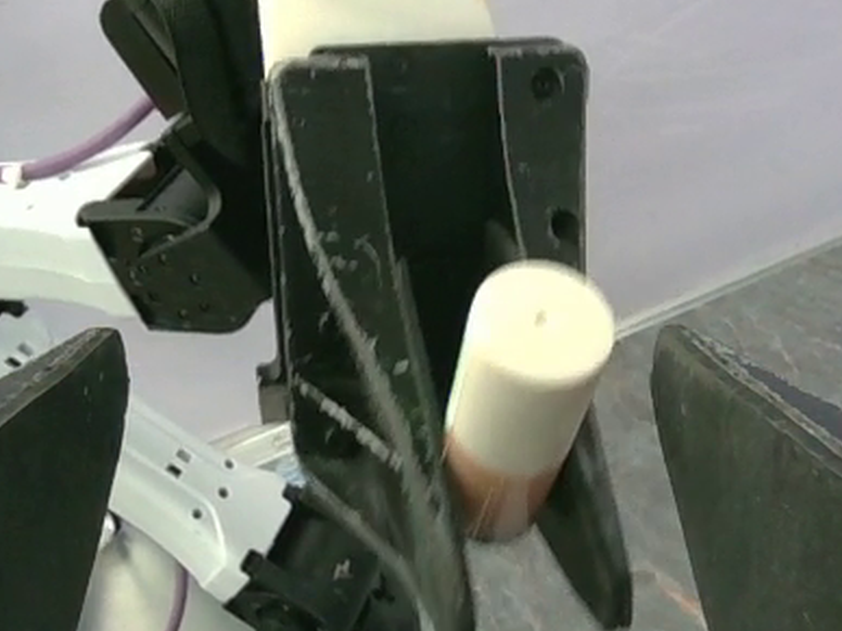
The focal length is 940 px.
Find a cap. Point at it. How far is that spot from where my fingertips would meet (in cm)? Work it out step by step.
Where the fingertips would meet: at (389, 343), depth ~ 15.0 cm
Cap: at (530, 354), depth ~ 14.3 cm
Ahead = object depth - fingertip depth = 14.3 - 15.0 = -0.7 cm
Right of the fingertips ~ 2.2 cm
Down from the fingertips ~ 0.1 cm
Total distance = sqrt(ahead**2 + right**2 + down**2) = sqrt((-0.7)**2 + 2.2**2 + 0.1**2) = 2.3 cm
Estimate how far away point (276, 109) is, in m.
0.20
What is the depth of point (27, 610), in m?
0.11
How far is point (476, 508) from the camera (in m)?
0.17
